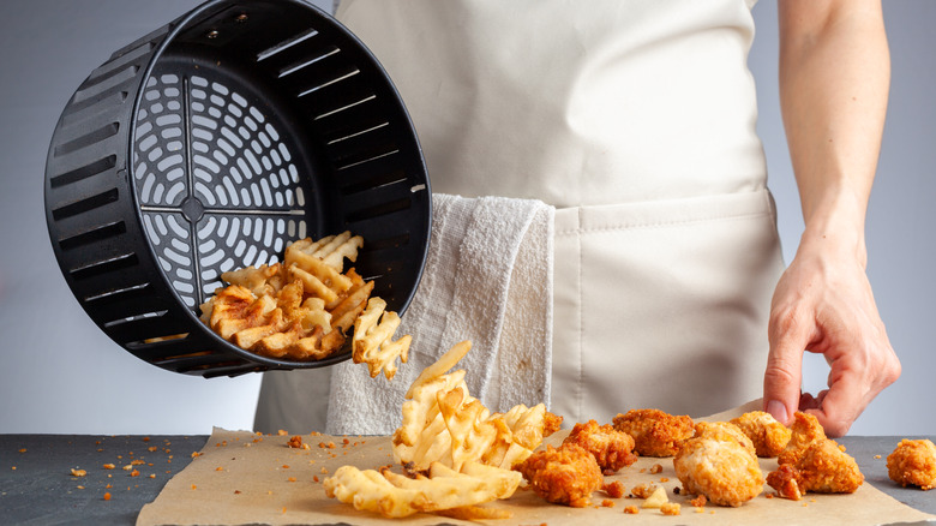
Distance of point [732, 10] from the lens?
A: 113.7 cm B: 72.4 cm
A
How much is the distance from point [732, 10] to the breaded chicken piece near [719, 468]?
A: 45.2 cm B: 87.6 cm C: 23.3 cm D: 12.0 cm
A
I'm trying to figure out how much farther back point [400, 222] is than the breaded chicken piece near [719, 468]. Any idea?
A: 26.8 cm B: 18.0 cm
B
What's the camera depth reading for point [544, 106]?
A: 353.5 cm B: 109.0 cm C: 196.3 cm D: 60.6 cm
B
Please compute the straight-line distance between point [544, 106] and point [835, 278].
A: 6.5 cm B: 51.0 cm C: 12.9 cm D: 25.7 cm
D
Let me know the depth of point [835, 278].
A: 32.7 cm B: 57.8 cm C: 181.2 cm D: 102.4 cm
D
